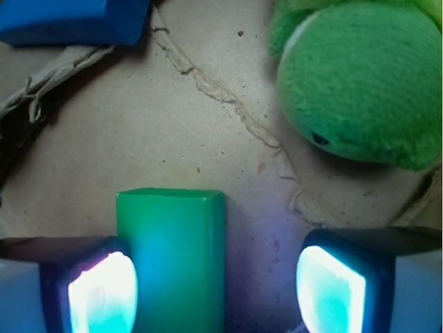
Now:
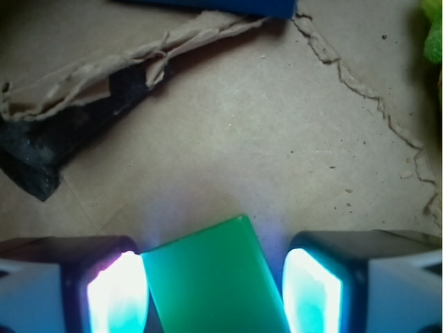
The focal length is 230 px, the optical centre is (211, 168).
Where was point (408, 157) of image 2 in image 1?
[265, 156]
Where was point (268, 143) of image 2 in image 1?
[141, 156]
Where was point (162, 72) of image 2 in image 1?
[39, 109]
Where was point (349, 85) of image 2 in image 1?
[206, 92]
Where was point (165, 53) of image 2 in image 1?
[34, 95]
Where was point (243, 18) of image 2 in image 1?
[99, 46]
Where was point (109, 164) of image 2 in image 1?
[28, 186]
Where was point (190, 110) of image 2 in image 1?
[78, 134]
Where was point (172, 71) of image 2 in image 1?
[56, 101]
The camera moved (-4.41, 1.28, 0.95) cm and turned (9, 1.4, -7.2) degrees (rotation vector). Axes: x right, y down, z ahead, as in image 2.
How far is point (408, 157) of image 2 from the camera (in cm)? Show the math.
Match in image 1: (265, 156)
Lens distortion: too large to triangulate
Depth by eye ≈ 6.4 cm
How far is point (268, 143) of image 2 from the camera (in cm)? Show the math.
Match in image 1: (141, 156)
Lens distortion: small
Without the rotation = (141, 156) rotated by (-9, -1.4, 7.2) degrees = (135, 183)
Parallax in x = 135 − 268 = -133 px
Pixels from centre = 135 − 211 = -76 px
Depth = (focal length × move right − pixels from centre × move ahead) / parallax = (230 × (-4.41) − (-76) × 0.95) / (-133) = (-1014.3 − (-72.2)) / (-133) = -942.1 / (-133) = 7.1 cm
